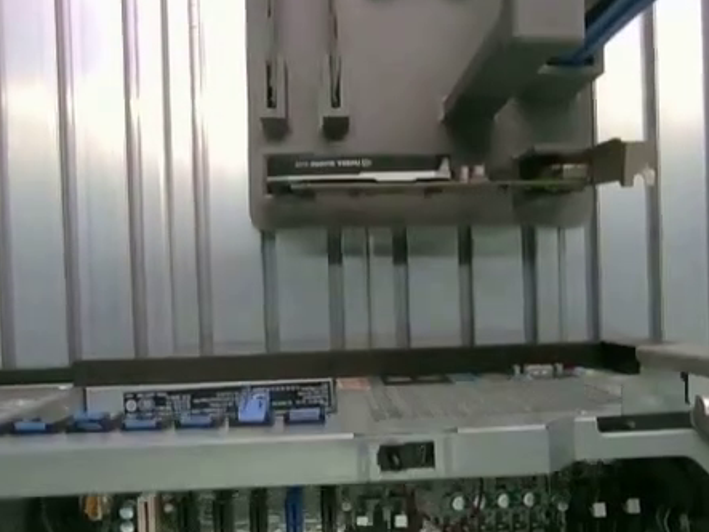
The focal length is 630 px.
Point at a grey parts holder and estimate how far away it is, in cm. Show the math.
Pixel: (434, 68)
Edge pixels: (248, 75), (600, 69)
Apparent size = √((600 - 248)² + (75 - 69)²) = 352 px
Physical size ≈ 19.9 cm
Depth = focal length × physical size / apparent size = 630 × 19.9 / 352 = 35.6 cm
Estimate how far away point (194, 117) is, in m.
0.382
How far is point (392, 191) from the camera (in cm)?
33.2
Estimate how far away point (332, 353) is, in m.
0.374
